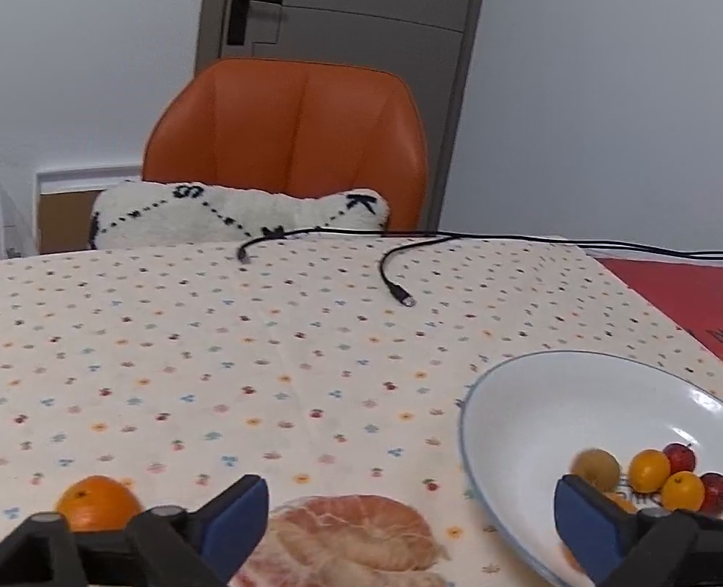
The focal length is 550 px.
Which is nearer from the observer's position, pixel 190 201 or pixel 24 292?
pixel 24 292

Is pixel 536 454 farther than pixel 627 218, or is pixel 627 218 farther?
pixel 627 218

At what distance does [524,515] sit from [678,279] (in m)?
0.52

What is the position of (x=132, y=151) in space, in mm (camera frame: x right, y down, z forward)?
(-709, -448, 1563)

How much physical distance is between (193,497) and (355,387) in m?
0.13

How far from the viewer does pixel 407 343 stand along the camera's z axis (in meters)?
0.39

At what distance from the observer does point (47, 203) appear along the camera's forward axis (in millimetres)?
1440

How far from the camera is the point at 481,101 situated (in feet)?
5.59

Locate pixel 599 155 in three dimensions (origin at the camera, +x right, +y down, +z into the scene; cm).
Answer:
(56.5, -34.8, 121.9)

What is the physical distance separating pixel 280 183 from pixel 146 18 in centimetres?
92.2

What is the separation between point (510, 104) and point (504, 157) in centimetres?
16.5

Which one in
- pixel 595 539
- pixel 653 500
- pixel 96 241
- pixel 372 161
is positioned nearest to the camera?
pixel 595 539

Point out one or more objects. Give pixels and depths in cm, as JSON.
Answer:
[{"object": "white patterned cushion", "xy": [242, 215], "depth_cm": 83.4}, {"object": "dotted tablecloth", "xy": [161, 363], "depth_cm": 33.8}, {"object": "peeled pomelo", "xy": [346, 559], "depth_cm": 20.6}, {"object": "loose orange", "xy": [98, 503], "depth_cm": 19.0}, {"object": "orange chair", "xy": [287, 144], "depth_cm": 93.7}]

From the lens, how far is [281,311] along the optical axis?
41.7cm

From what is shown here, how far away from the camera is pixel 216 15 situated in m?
1.45

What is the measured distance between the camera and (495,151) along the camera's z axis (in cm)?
163.7

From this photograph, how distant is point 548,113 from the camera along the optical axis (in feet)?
4.55

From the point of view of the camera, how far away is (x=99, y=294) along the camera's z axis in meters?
0.41
